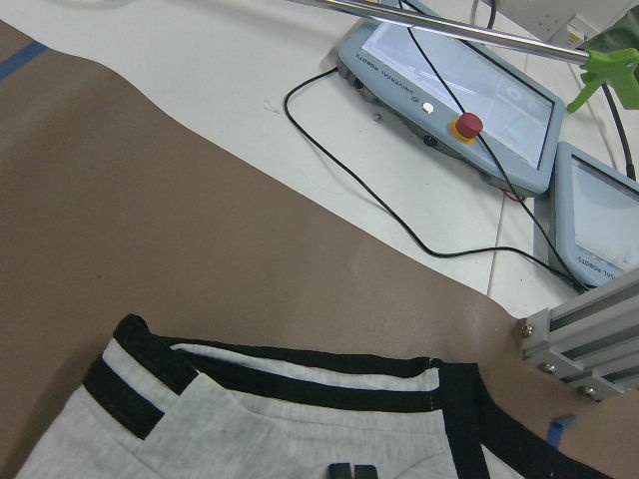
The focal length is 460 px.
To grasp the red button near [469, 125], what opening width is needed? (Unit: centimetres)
About 2.8 centimetres.
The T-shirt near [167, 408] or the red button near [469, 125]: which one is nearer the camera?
The T-shirt.
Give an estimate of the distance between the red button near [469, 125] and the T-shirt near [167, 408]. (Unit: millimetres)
About 448 millimetres.
